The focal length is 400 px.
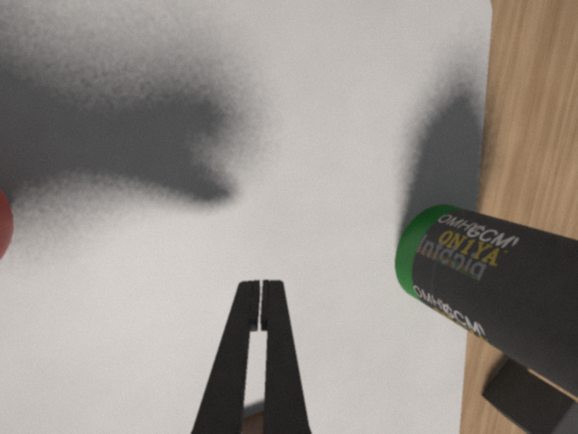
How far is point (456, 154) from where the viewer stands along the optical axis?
0.761 feet

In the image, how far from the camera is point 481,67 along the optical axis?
225mm

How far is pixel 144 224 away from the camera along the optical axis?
172mm

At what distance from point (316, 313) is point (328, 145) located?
90 millimetres

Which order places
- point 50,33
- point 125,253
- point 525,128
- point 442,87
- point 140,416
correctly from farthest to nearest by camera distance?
1. point 525,128
2. point 442,87
3. point 140,416
4. point 125,253
5. point 50,33

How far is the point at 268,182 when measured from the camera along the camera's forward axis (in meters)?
0.190

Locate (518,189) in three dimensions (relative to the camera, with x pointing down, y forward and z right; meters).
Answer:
(-0.018, 0.260, 0.148)

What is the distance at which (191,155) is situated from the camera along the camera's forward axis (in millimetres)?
173

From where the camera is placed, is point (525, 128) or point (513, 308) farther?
point (525, 128)

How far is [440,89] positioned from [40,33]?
0.605ft

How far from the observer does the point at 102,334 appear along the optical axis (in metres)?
0.176

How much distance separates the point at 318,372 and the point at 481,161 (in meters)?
0.156

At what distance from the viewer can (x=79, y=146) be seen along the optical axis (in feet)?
0.511

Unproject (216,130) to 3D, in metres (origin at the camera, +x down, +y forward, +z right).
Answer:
(-0.037, 0.175, -0.031)

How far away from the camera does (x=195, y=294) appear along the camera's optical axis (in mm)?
189

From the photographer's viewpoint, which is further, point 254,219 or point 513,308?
point 254,219

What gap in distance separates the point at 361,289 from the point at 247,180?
93 mm
